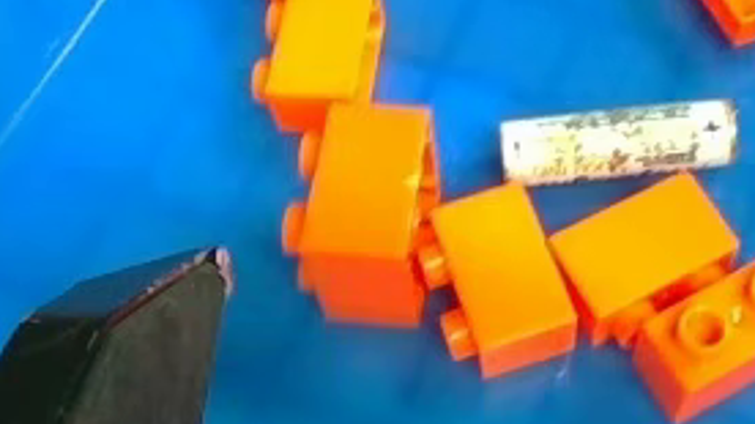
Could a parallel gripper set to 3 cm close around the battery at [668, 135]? Yes
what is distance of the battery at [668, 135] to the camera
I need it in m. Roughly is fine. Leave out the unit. 0.20
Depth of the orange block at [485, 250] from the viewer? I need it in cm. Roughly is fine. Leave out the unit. 19
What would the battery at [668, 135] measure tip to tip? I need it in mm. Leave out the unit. 45
